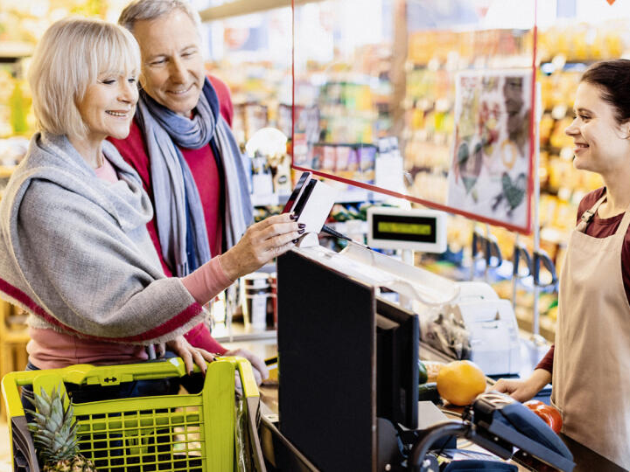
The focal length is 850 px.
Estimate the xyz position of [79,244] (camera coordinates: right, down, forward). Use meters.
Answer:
(-0.51, 0.02, 1.87)

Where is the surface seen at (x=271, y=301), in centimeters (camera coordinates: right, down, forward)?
(-18, 27, 346)

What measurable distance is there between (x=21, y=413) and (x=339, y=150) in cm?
93

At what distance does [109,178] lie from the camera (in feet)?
7.06

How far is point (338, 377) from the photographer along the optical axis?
1.32 meters

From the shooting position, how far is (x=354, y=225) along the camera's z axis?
3.68 m

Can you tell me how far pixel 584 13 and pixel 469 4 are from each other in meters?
5.40

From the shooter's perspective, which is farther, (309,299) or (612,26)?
(612,26)

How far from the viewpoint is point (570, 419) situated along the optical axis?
1.95 metres

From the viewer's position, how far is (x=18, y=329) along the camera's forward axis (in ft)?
16.3

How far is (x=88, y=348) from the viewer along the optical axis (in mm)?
2054

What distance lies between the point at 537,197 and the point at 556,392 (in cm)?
354

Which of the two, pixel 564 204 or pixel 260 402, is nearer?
pixel 260 402

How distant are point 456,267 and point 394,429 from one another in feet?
18.5

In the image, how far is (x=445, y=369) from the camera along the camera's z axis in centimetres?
203

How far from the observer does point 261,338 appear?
3.17m

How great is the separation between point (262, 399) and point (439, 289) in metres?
1.04

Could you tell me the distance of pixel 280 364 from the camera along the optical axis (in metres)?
1.56

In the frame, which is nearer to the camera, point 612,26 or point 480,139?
point 480,139

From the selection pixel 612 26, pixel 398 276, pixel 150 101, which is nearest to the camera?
pixel 398 276

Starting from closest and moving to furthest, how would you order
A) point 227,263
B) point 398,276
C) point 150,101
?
point 398,276, point 227,263, point 150,101

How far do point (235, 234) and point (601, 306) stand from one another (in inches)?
48.5

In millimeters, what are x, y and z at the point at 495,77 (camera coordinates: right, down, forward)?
(268, -235, 1250)
